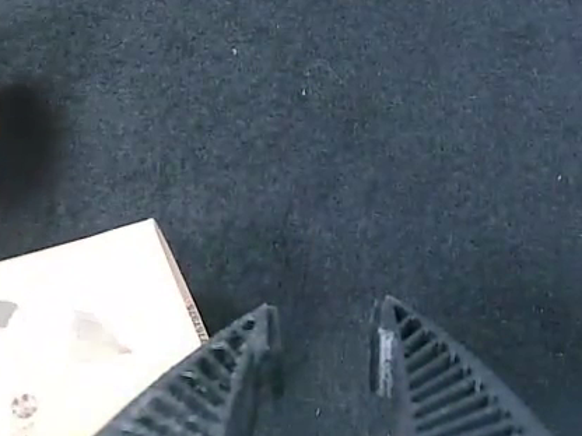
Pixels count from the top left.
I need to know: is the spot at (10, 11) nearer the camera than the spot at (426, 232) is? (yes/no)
No
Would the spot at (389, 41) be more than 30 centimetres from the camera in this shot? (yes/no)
No
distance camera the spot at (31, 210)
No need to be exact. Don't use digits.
Twenty-two centimetres
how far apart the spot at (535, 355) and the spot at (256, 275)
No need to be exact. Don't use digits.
Nine centimetres
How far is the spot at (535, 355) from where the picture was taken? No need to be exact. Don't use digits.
Nineteen centimetres
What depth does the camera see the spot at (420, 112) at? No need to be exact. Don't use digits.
Twenty-two centimetres
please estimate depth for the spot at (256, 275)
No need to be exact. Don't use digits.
Twenty-one centimetres
